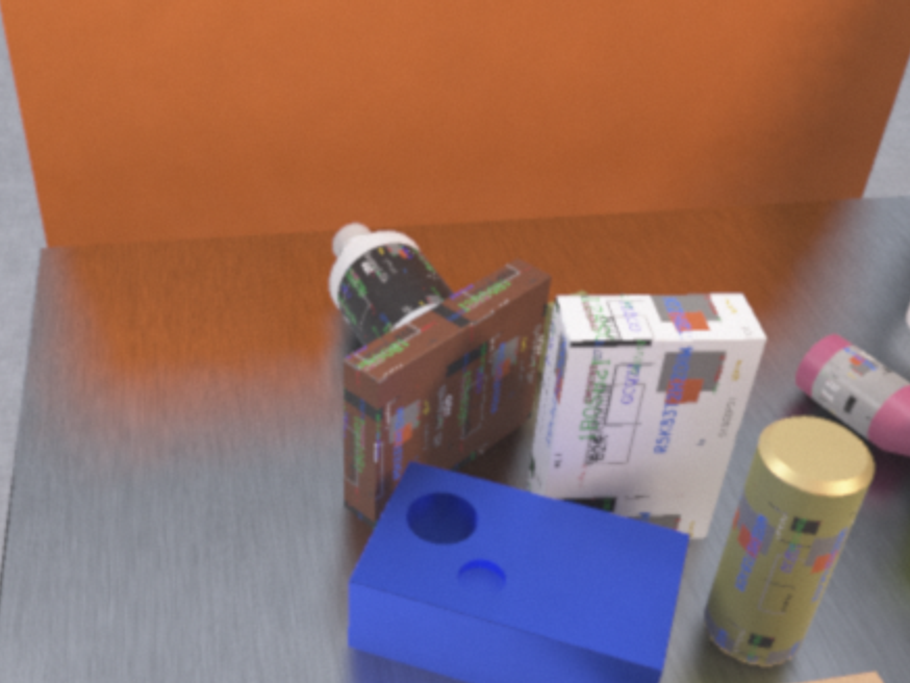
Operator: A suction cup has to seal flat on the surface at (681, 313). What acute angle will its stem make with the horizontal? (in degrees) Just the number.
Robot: 90
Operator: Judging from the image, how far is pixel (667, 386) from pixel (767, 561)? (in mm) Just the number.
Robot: 102
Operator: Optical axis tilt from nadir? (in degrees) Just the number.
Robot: 53
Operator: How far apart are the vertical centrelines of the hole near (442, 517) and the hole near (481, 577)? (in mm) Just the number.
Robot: 45
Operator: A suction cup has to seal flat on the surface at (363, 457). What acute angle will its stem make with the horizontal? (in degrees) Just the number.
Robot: 0
